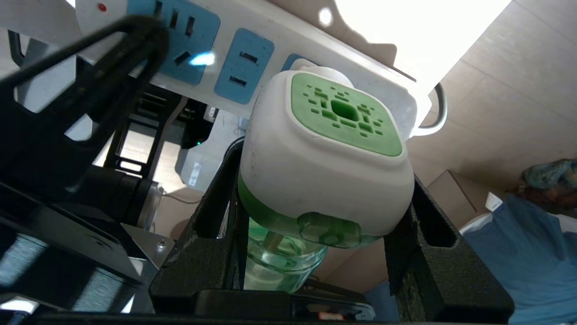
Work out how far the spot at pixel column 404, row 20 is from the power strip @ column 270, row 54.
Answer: 7.1cm
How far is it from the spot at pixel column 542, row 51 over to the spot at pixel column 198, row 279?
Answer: 136.7cm
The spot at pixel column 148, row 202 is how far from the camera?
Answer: 40.2cm
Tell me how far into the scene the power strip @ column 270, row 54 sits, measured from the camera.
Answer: 14.7cm
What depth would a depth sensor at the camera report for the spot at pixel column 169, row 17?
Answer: 13.3cm
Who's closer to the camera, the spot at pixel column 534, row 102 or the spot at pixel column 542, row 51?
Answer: the spot at pixel column 542, row 51
